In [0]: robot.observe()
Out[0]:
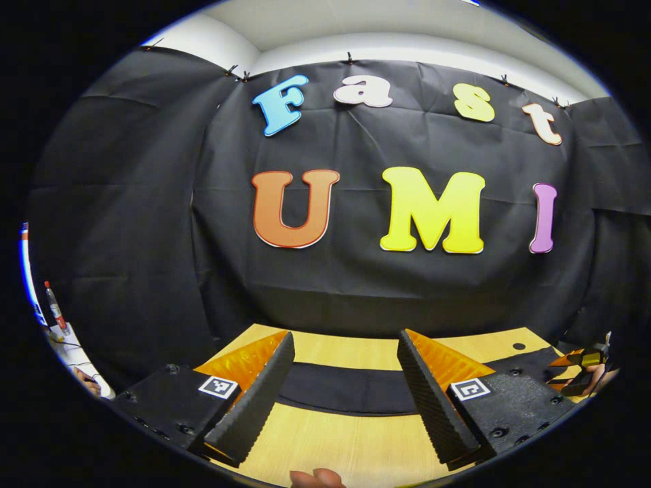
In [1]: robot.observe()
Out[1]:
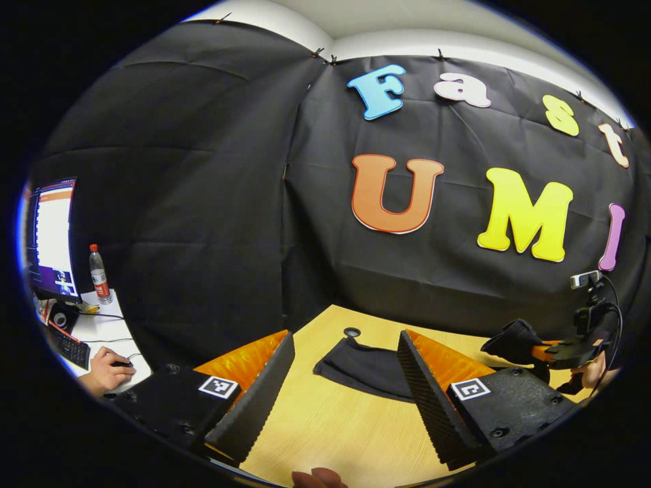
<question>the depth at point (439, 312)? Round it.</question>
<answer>25 inches.</answer>
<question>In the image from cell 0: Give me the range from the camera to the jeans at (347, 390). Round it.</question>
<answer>16 inches.</answer>
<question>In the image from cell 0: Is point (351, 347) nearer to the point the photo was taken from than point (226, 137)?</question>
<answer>Yep.</answer>
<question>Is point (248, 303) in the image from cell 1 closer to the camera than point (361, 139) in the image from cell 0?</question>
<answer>Nope.</answer>
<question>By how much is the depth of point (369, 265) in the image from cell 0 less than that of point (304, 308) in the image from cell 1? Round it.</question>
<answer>10 inches.</answer>
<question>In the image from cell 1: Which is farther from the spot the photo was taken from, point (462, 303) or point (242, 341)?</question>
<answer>Point (242, 341).</answer>
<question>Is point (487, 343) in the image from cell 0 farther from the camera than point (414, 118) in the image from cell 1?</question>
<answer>Nope.</answer>
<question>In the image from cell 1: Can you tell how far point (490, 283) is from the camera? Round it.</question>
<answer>21 inches.</answer>
